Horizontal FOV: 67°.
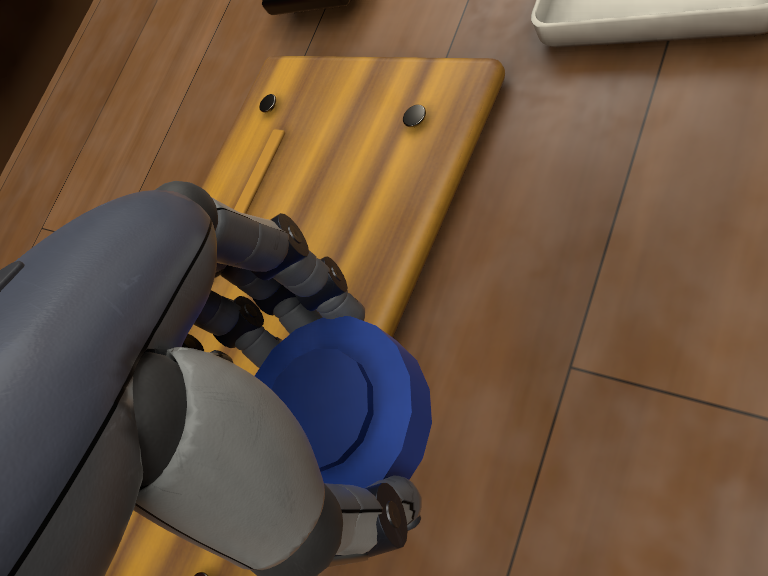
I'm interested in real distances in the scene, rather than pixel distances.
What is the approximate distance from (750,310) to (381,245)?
18.8 cm

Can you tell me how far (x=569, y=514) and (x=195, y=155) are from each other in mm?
414

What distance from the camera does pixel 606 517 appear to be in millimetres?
252

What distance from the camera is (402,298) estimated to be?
332mm

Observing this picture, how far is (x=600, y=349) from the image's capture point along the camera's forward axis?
0.912ft

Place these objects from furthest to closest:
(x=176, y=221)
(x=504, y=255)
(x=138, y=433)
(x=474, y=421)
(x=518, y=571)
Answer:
1. (x=504, y=255)
2. (x=474, y=421)
3. (x=518, y=571)
4. (x=176, y=221)
5. (x=138, y=433)

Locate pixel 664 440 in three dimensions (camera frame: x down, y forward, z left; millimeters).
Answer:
(66, 251, -121)

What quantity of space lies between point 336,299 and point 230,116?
0.359 meters

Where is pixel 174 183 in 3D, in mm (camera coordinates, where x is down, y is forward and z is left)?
(-25, 137, 49)

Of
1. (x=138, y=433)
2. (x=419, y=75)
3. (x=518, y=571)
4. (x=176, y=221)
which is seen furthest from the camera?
(x=419, y=75)

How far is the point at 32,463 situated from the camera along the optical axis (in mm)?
71

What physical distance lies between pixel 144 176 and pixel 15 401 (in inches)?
20.14

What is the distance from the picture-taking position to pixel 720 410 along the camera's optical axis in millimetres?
244

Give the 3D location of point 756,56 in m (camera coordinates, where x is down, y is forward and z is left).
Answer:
(-0.115, 0.290, -0.185)

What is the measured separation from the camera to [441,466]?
11.70 inches

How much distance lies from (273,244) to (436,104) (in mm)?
230

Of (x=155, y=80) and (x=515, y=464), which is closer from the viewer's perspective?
(x=515, y=464)

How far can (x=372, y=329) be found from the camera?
0.640 ft

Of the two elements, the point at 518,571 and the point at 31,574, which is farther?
the point at 518,571

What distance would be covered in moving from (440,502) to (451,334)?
0.286 ft

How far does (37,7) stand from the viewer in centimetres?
119.9

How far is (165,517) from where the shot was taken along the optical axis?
0.097m

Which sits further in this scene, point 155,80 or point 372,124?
point 155,80
